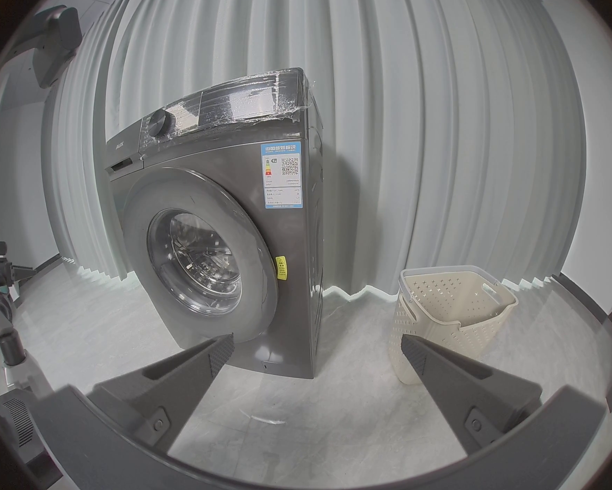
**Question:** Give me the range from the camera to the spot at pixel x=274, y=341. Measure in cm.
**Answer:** 47.5 cm

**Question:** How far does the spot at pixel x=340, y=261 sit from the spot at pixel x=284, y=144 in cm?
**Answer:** 73.6 cm

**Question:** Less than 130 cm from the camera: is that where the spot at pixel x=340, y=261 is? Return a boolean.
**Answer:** True

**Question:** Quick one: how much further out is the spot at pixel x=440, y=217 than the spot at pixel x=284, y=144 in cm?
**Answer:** 48.1 cm

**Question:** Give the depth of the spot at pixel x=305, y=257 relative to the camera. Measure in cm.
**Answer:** 34.6 cm

